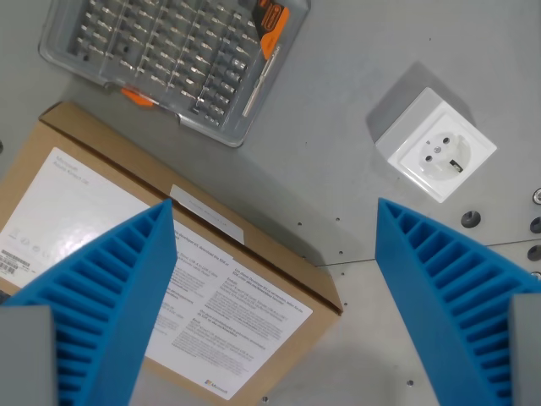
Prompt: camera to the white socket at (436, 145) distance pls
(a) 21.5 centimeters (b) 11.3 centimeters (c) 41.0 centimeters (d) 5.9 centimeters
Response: c

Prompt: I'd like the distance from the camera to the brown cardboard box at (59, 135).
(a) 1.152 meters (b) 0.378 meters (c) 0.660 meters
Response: b

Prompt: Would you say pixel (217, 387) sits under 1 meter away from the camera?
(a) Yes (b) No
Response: a

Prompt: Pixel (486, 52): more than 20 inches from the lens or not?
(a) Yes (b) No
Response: b

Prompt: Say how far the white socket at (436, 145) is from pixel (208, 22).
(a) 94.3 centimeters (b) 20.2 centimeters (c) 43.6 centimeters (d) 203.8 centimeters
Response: b

